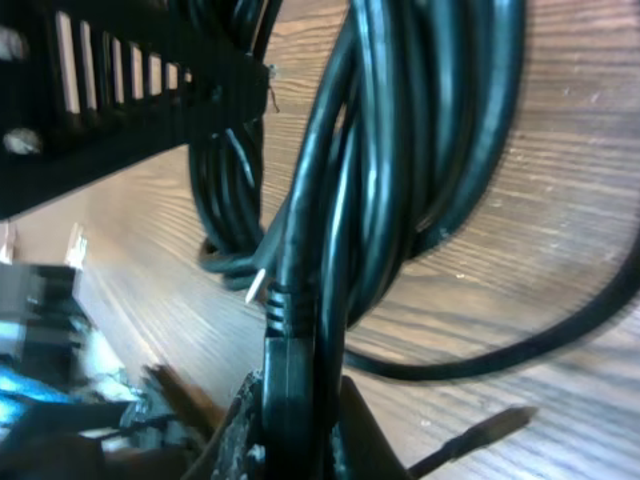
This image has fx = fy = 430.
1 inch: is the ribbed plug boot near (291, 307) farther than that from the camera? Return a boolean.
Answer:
true
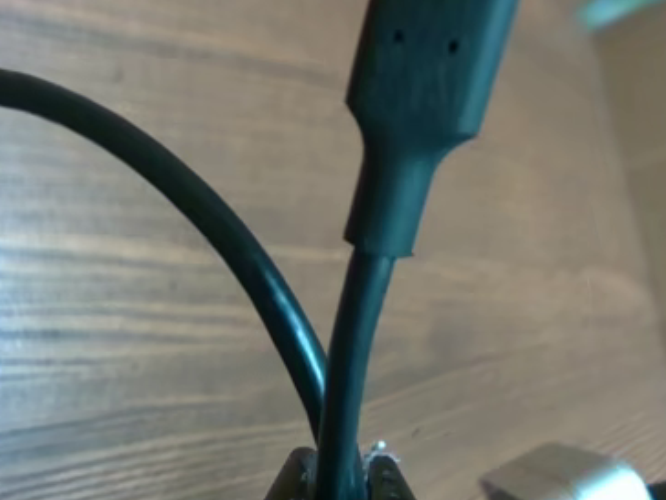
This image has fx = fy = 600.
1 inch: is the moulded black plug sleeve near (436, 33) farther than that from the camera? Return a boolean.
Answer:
true
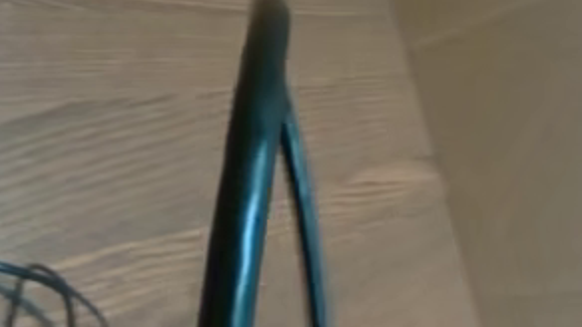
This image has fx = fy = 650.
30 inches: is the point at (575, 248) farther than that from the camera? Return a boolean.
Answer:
true
